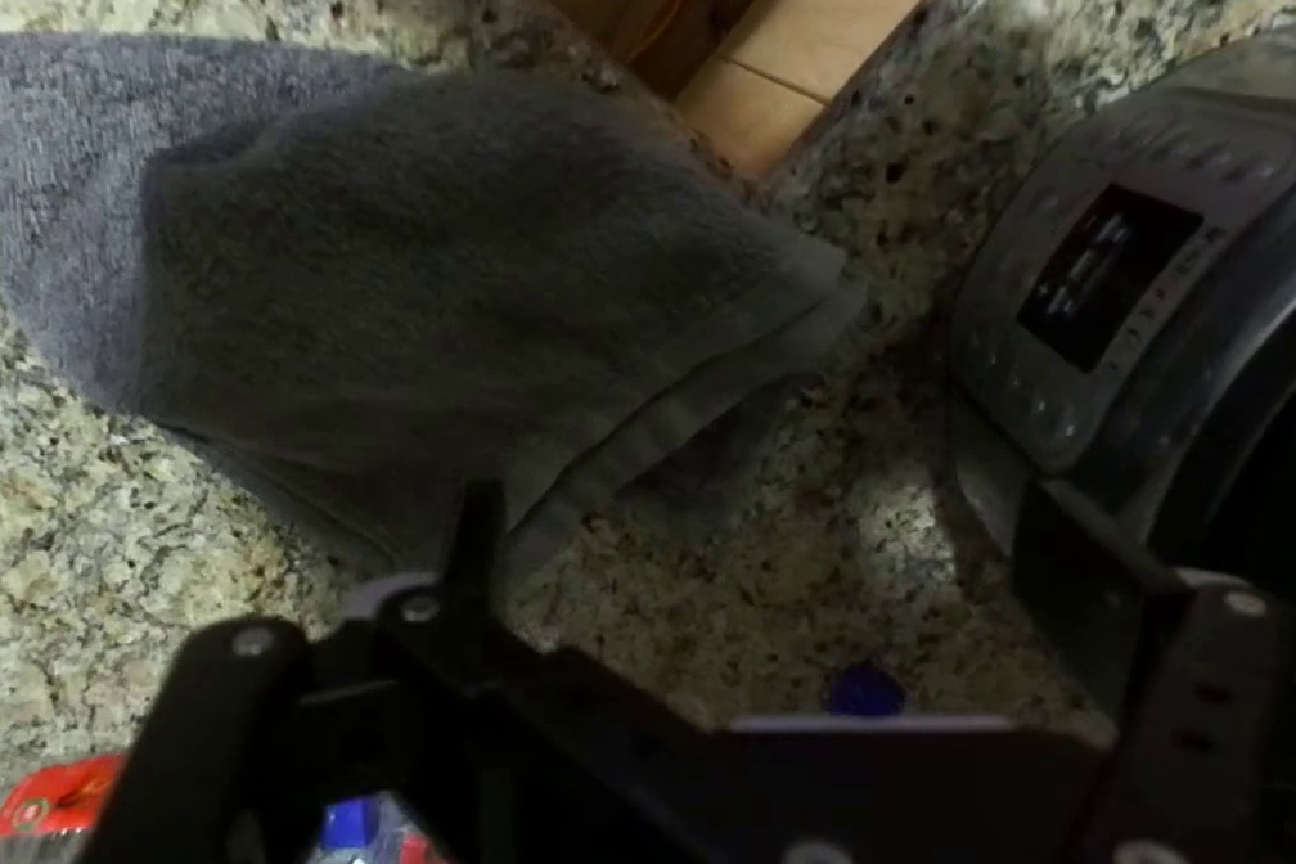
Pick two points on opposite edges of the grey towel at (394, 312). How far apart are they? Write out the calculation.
Real span ~ 29.9 cm
Endpoints: (2, 279), (830, 349)
Span in the image = sqrt((830 - 2)**2 + (349 - 279)**2) = 831 px
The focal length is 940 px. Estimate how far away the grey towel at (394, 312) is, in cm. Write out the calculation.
Distance = focal length * real span / span in the image = 940 * 29.9 / 831 = 33.8 cm
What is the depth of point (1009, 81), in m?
0.35
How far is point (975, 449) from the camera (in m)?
0.32
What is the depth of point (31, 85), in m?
0.33
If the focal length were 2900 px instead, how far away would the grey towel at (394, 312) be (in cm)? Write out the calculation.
Distance = focal length * real span / span in the image = 2900 * 29.9 / 831 = 104.3 cm
